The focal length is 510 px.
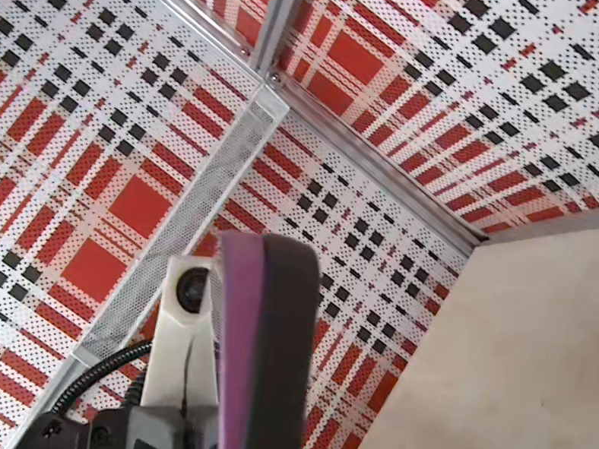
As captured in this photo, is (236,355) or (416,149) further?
(416,149)

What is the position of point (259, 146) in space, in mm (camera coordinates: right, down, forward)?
(-58, -103, 754)

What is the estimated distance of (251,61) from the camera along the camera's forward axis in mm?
824

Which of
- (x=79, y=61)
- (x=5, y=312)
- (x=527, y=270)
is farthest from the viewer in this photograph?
(x=79, y=61)

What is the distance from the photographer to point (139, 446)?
7.65 inches

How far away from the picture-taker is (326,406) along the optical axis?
2.709 feet

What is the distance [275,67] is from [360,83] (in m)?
0.16

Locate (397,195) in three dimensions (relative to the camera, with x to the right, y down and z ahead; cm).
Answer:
(16.8, -4.3, 89.0)

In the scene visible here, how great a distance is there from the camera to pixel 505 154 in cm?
69.8

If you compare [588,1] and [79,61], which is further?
[79,61]

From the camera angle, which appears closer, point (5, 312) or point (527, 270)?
point (527, 270)

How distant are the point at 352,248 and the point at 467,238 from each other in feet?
0.66

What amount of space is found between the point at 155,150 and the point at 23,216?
0.22 m

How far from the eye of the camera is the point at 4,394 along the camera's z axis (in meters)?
0.72

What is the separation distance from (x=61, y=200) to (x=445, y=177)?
1.949 ft

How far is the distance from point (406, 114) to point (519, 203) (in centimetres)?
20.9

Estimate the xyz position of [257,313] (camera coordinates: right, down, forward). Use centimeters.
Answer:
(-0.7, 1.5, 8.6)

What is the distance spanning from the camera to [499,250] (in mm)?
774

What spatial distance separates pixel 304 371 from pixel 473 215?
0.83m

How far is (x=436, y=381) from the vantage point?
2.265ft

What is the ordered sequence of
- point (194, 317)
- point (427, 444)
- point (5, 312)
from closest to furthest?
point (194, 317)
point (427, 444)
point (5, 312)

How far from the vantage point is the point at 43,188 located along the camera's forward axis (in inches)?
30.41

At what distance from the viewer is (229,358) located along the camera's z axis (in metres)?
0.09
